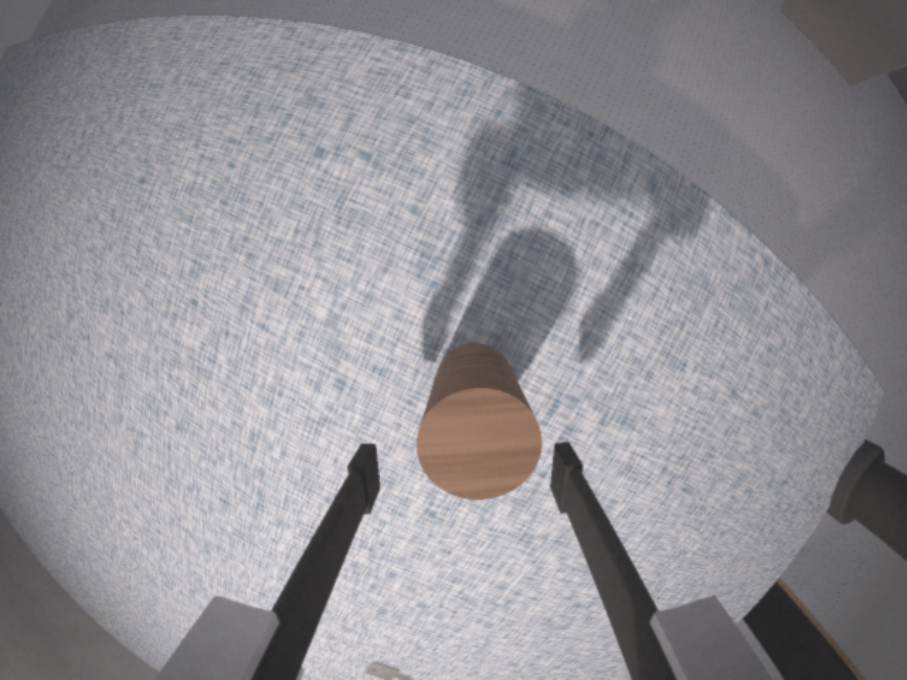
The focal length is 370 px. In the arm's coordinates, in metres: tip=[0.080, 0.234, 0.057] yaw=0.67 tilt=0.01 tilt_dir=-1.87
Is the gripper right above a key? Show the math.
Key: pixel (384, 672)
Going straight down, the gripper lands at: (465, 413)
Offset right in the picture ~ -0.074 m
Offset up in the picture ~ -0.272 m
Picture right, in the arm's axes = (cos(yaw), sin(yaw)) = (cos(0.67), sin(0.67)) = (0.784, 0.621)
Picture up, in the arm's axes = (-sin(yaw), cos(yaw)) = (-0.621, 0.784)
Move = offset right * picture right + offset up * picture up = -0.074 * (0.784, 0.621) + (-0.272) * (-0.621, 0.784) = (0.111, -0.259) m
New position = tip + move = (0.080, 0.234) + (0.111, -0.259) = (0.191, -0.025) m
Length of the move = sqrt(0.111**2 + (-0.259)**2) = 0.282 m
Lined up (within 0.02 m)? 0.282 >= 0.02, so no
